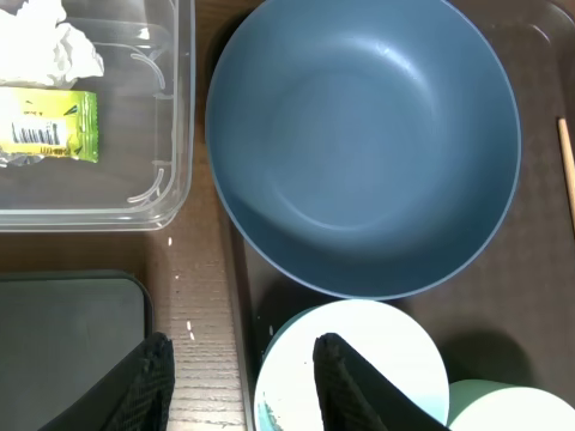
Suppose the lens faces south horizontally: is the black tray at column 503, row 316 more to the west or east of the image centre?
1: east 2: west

2

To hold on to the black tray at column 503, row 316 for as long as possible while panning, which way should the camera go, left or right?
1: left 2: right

2

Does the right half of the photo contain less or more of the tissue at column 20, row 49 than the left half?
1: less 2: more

1

